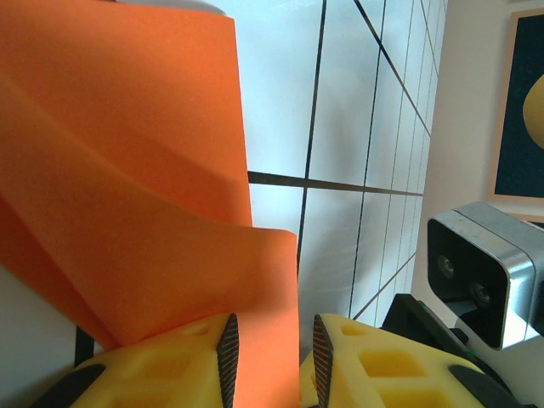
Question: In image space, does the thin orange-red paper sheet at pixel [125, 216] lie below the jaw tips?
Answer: no

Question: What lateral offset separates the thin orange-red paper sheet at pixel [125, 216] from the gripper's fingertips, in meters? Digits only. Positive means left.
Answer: 0.030

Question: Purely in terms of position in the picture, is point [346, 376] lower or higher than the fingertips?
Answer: lower

